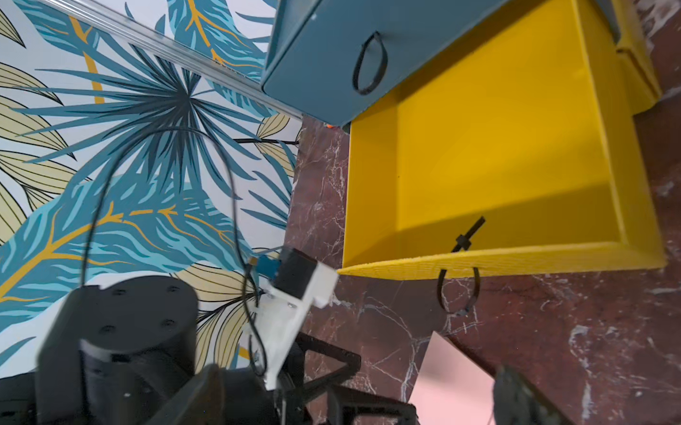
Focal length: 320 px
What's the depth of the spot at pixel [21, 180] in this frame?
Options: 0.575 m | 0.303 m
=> 0.575 m
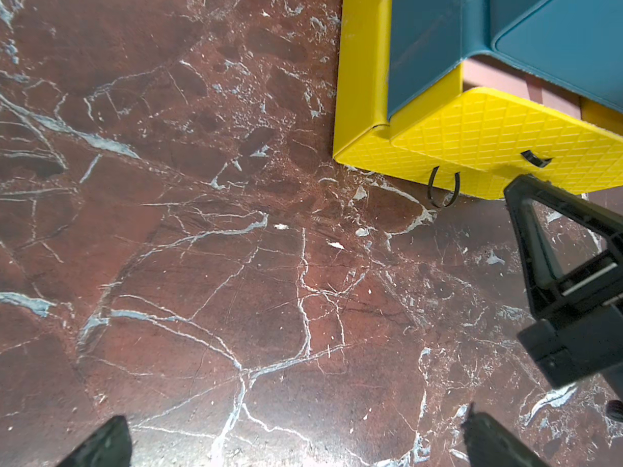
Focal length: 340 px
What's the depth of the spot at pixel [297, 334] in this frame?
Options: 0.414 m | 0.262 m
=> 0.262 m
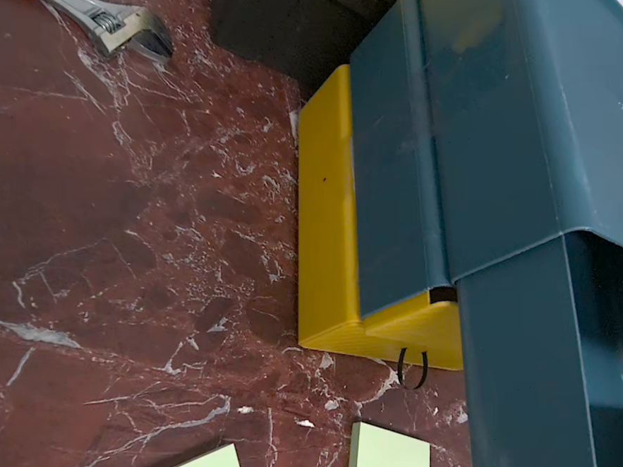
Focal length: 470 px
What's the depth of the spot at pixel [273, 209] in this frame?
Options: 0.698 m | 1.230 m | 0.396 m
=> 0.396 m
